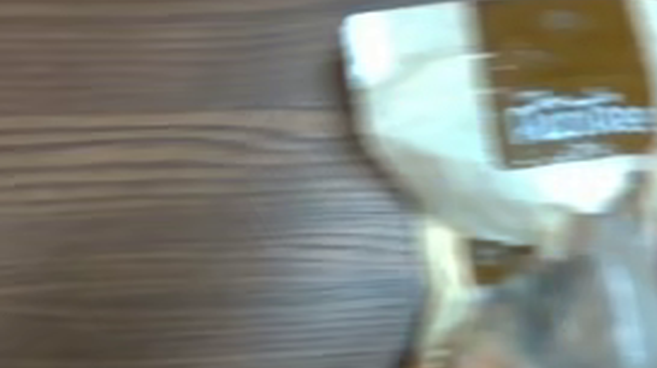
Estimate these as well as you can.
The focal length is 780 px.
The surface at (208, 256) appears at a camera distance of 0.315 m.
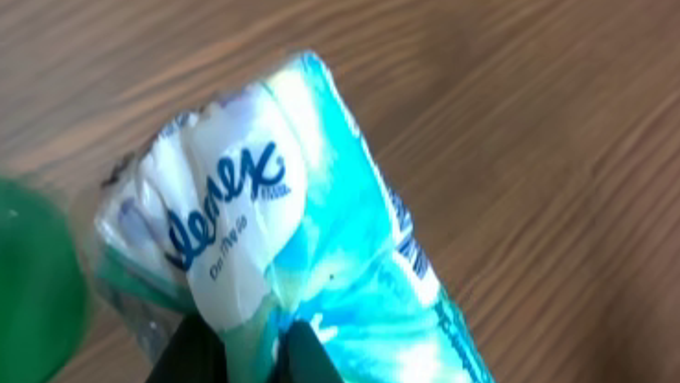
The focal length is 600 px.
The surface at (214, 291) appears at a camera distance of 0.084 m.
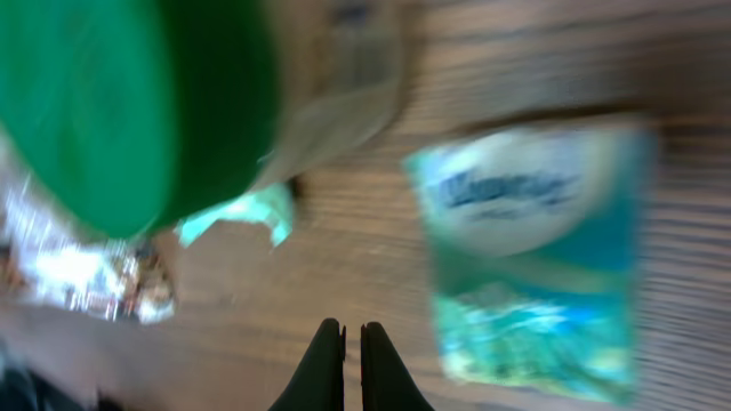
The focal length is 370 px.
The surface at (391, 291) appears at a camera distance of 0.151 m.
